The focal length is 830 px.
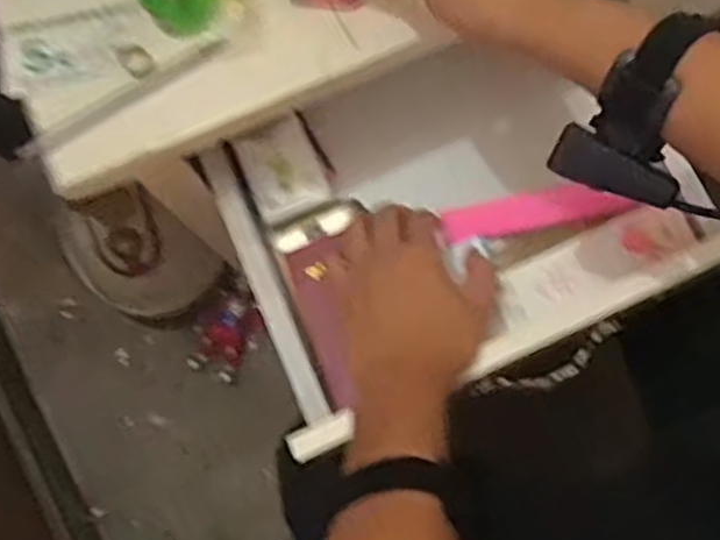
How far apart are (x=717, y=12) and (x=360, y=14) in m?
0.380

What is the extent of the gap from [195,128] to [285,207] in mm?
114

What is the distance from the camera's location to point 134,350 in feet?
4.093

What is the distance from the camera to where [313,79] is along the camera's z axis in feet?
1.743

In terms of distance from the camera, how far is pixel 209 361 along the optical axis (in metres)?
1.238

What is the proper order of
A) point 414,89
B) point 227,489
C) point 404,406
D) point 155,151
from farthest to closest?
point 227,489 → point 414,89 → point 155,151 → point 404,406

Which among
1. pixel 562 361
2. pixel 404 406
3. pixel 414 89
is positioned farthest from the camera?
pixel 414 89

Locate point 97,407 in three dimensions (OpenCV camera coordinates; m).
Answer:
(-0.371, 0.194, 1.265)

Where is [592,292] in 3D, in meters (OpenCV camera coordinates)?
(0.161, 0.016, 0.560)

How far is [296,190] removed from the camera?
626 mm

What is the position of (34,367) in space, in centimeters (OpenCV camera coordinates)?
(-47.3, 13.9, 130.8)

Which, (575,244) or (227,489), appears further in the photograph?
(227,489)

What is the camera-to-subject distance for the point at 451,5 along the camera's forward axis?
431 mm

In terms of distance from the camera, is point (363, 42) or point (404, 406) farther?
point (363, 42)

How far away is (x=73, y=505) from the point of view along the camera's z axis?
3.855ft

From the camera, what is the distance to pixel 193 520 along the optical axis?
3.961 feet

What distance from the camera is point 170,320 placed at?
1233 mm

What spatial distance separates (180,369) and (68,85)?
2.445 feet

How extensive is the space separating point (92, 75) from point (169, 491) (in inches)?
31.72

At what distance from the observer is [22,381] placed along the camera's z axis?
1.318m

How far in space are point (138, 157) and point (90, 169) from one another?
2.8 cm

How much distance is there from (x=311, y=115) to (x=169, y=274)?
0.628 meters

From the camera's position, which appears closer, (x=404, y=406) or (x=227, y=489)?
(x=404, y=406)
